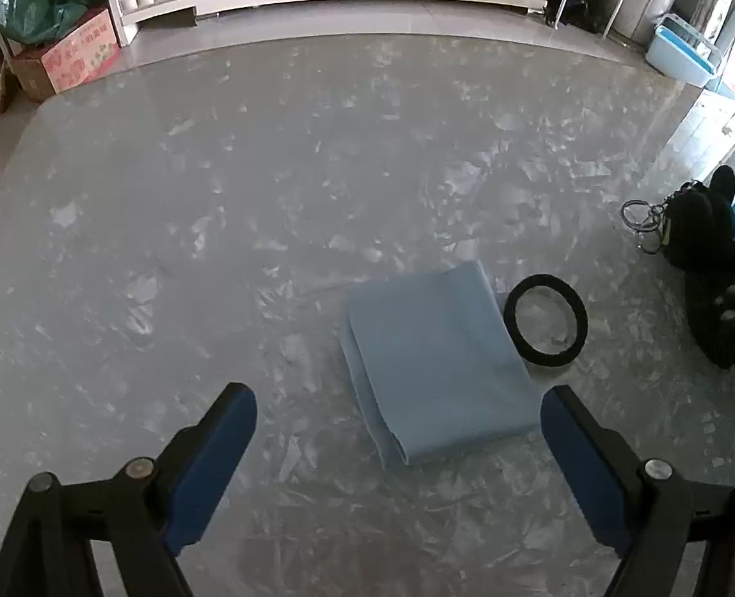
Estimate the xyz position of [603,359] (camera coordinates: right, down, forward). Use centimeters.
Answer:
(11.4, 3.1, 16.6)

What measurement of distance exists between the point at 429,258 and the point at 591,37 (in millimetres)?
1717

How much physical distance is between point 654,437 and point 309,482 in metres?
0.164

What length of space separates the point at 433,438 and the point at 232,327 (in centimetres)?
9.6

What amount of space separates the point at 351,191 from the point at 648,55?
182.0 cm

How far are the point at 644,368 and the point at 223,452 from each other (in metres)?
0.193

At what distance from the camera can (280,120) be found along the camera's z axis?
22.4cm

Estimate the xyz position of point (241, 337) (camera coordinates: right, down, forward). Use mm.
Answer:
(-55, 17, 164)

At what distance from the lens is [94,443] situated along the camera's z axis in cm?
13.8

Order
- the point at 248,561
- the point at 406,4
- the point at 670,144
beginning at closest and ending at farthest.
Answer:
the point at 248,561
the point at 670,144
the point at 406,4

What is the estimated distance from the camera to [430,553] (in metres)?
0.129

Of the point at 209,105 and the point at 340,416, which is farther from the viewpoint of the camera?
the point at 209,105

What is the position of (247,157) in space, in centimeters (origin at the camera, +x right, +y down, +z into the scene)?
(-7.0, -8.0, 20.9)

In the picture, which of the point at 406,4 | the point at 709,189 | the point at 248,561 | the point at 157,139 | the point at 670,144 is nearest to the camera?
the point at 248,561

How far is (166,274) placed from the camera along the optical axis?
17.6 centimetres

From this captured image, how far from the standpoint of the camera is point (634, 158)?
0.770 ft

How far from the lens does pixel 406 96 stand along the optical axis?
0.240m

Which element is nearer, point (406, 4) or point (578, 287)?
point (578, 287)

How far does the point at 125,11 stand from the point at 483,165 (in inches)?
54.89

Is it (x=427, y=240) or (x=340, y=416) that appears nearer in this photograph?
(x=340, y=416)

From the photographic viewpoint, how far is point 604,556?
0.124 metres

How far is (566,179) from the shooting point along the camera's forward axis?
0.710 feet

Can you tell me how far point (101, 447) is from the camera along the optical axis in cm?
13.7
